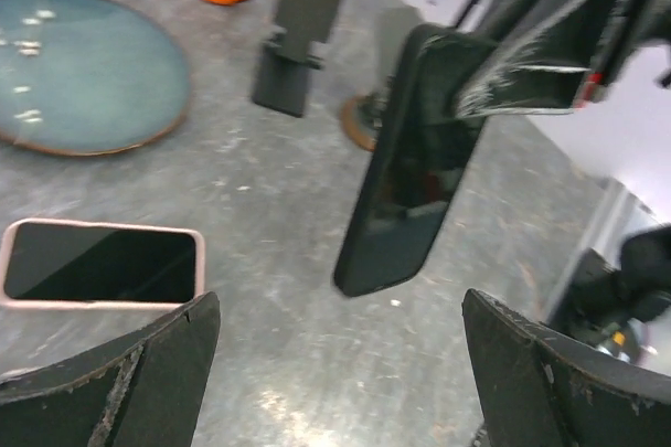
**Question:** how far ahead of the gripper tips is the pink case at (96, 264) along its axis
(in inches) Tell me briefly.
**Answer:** That'd be 5.3 in.

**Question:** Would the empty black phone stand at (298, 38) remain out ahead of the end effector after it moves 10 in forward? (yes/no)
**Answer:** yes

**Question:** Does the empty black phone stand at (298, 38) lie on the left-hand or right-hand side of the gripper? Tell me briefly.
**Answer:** Confirmed: left.

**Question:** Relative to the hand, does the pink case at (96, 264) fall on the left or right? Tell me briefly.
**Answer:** Going by the photo, left.

